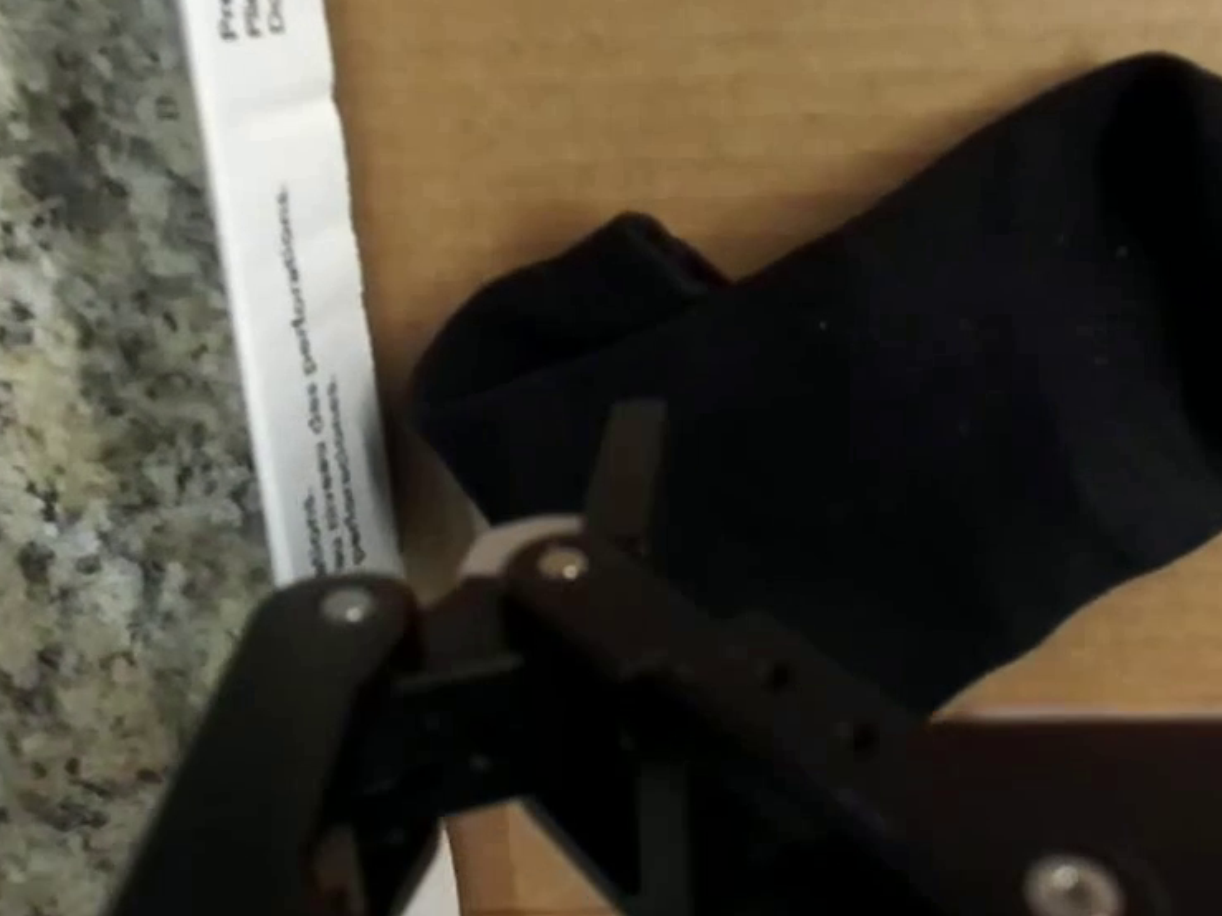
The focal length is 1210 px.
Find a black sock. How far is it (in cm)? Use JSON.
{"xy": [997, 395], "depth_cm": 18.6}
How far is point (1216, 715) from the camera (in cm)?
22.7
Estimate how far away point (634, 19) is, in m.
0.19
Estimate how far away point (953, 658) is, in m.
0.20
